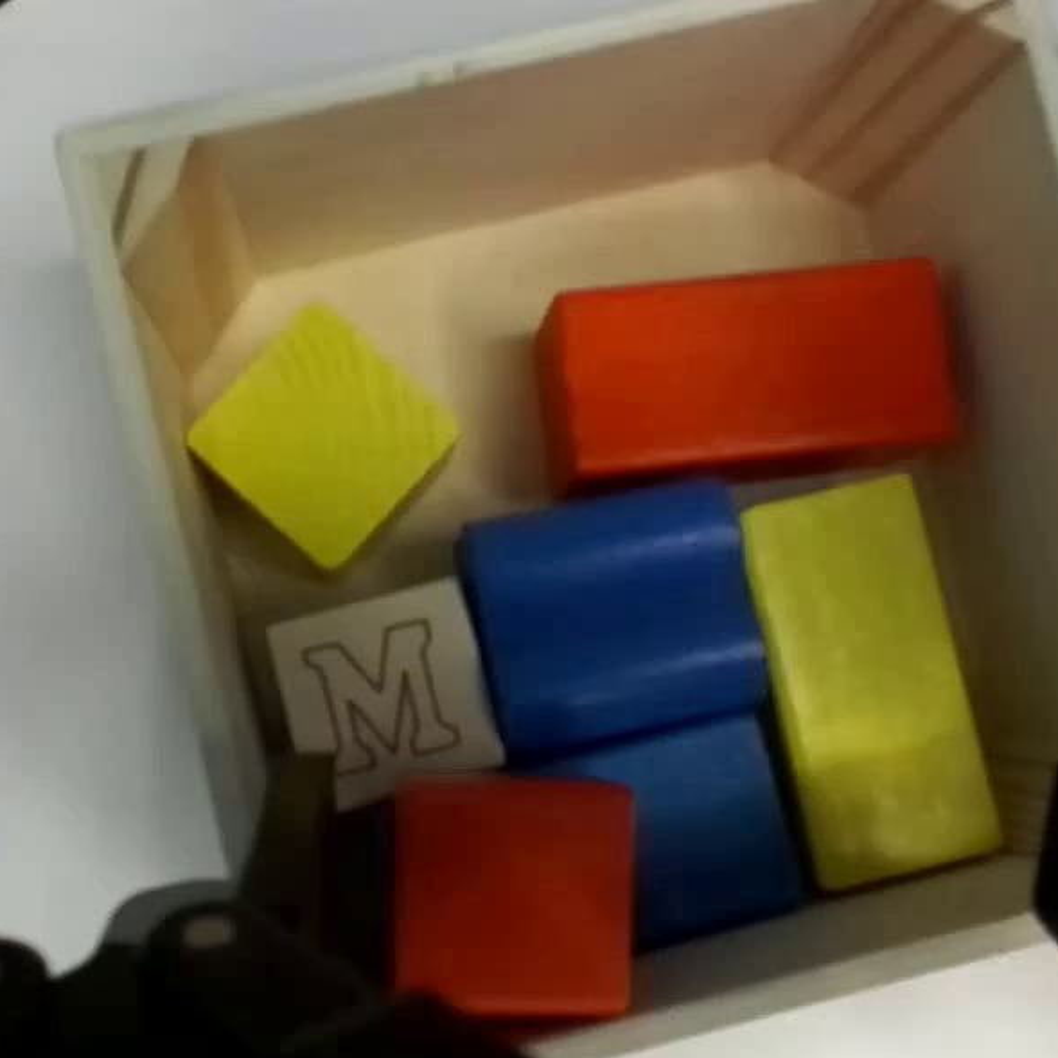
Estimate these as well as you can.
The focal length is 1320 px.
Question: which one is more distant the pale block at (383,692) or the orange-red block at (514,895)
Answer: the pale block

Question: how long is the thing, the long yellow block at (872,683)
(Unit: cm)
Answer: 5.9cm

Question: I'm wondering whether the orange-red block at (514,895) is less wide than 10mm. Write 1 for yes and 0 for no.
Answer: 0

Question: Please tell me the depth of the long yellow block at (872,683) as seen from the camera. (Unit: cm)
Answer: 20.1cm

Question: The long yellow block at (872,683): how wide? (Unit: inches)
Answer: 1.1in

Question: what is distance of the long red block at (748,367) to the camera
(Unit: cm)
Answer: 20.1cm

